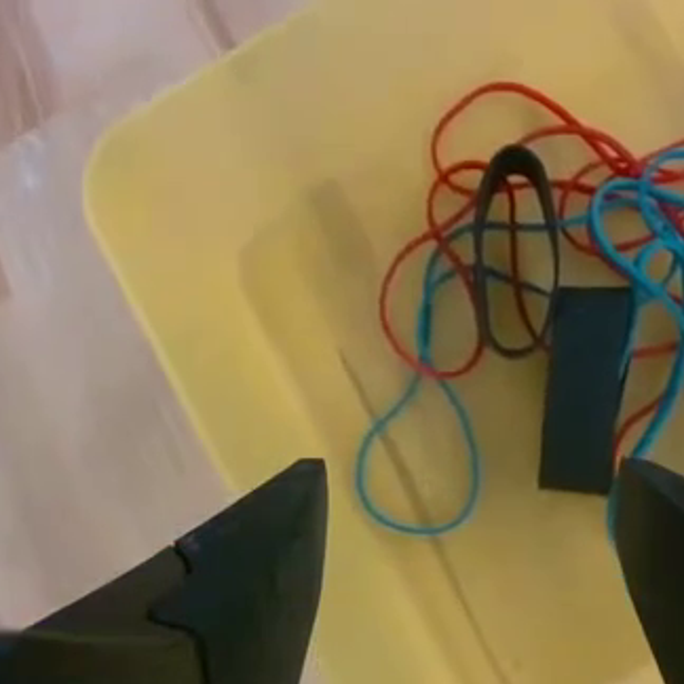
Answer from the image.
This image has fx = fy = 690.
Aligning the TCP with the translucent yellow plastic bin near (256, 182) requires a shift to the left.
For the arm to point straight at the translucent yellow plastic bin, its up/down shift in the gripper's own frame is 1.5 inches up.
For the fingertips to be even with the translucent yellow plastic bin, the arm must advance 5.1 inches.
